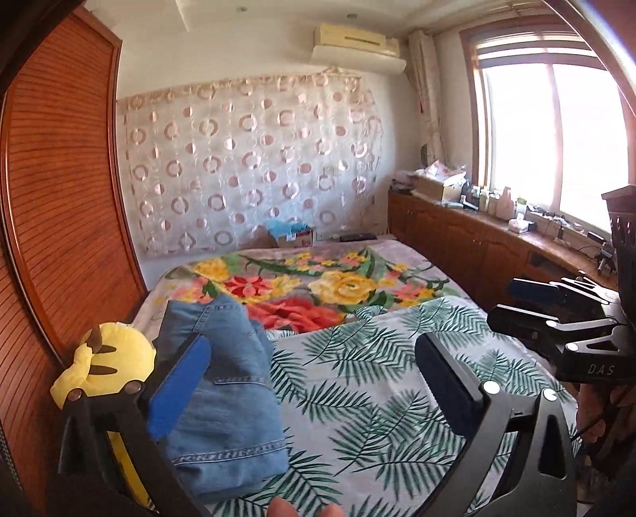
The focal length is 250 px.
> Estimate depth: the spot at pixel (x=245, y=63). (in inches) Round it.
Roughly 55 in from the viewpoint.
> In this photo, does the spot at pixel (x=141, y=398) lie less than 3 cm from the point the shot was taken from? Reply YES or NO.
NO
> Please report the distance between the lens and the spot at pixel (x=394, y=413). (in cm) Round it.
Depth: 28 cm.
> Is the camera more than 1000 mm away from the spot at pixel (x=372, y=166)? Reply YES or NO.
YES
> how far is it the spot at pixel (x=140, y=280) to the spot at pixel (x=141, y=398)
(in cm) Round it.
Around 125 cm.
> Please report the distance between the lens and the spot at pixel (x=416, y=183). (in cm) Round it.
It's 183 cm away.
